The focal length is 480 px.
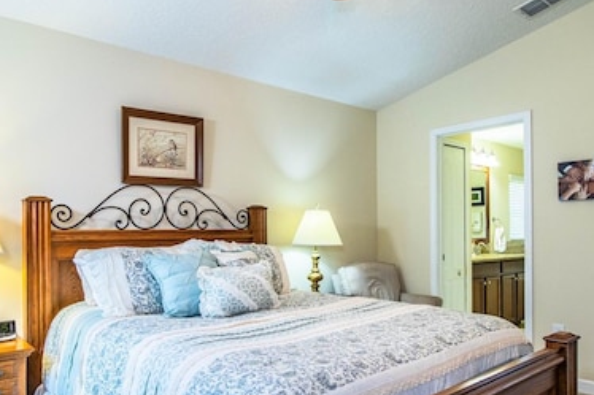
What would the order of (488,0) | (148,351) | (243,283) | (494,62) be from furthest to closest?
(494,62) → (488,0) → (243,283) → (148,351)

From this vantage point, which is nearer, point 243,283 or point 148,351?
point 148,351

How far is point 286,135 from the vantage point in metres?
4.28

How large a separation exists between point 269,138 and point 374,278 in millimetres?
1583

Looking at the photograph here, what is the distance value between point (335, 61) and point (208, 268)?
2.16 m

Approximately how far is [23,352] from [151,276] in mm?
747

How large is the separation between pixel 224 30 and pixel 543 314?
10.7 ft

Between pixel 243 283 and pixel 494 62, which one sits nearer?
pixel 243 283

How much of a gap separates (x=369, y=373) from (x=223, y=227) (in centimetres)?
237

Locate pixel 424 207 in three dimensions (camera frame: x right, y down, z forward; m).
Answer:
(1.23, 0.10, 4.71)

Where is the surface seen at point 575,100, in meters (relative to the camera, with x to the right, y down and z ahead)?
(2.11, -0.72, 3.81)

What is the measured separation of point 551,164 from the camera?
391 centimetres

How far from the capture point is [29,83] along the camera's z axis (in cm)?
292

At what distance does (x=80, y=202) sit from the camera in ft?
10.1

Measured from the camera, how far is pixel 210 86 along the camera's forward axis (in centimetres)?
377

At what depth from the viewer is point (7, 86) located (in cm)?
284

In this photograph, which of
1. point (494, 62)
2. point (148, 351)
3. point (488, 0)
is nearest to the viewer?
point (148, 351)

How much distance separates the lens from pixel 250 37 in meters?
3.45

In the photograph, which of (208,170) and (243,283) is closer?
(243,283)

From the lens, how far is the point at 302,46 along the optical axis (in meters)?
3.68

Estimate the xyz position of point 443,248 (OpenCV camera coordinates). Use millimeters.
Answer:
(1415, 502, 4695)

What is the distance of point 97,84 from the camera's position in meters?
3.19

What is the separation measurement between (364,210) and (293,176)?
0.99 metres
